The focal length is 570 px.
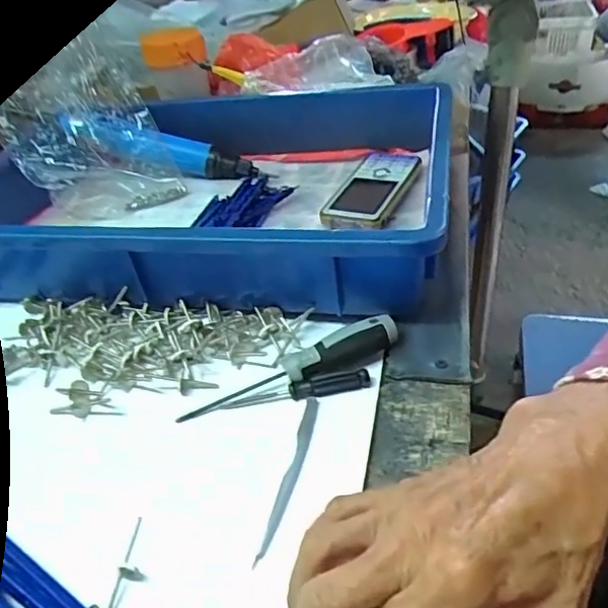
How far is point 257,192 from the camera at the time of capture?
573mm

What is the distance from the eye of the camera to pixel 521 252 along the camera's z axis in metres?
1.748

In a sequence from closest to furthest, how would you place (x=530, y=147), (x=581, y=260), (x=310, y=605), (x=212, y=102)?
(x=310, y=605), (x=212, y=102), (x=581, y=260), (x=530, y=147)

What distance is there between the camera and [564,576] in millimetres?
190

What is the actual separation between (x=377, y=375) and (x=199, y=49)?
0.487 m

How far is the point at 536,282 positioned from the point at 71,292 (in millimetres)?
1446

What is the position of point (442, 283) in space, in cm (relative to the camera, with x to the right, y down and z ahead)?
(10.1, -1.5, 41.6)

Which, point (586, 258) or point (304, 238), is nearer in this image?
point (304, 238)

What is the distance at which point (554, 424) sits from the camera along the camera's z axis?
0.732 feet

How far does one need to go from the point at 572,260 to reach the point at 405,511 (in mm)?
1672

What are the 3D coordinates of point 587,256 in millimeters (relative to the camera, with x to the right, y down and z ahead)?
(839, -140, 1683)

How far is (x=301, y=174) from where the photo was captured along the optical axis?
0.611 meters

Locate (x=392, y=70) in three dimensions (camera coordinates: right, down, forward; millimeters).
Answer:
(127, -333, 811)

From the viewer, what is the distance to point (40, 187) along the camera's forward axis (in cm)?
57.5

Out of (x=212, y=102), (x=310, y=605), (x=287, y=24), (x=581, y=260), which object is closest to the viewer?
(x=310, y=605)

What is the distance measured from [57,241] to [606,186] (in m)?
1.973

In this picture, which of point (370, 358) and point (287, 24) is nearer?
point (370, 358)

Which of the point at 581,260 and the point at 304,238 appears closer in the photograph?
the point at 304,238

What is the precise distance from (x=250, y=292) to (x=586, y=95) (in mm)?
2475

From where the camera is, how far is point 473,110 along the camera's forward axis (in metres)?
0.790

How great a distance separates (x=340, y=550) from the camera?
21.4cm

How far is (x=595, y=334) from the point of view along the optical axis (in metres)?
1.188

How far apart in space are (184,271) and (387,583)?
27.3 centimetres
